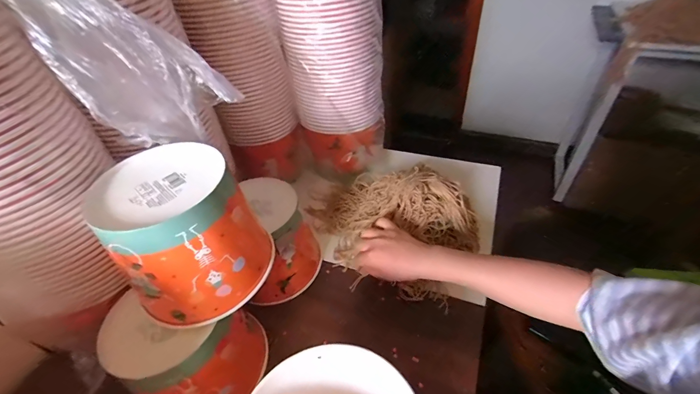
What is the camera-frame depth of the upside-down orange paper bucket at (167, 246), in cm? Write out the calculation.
Edges: (131, 155), (235, 311)
Real span across the line of sight: about 20.0 cm
Span in pixels = sqrt((235 - 131)^2 + (311 - 155)^2) = 187 px
Focal length: about 330 px
Depth = focal length * real span / span in pixels = 330 * 20.0 / 187 = 35.3 cm
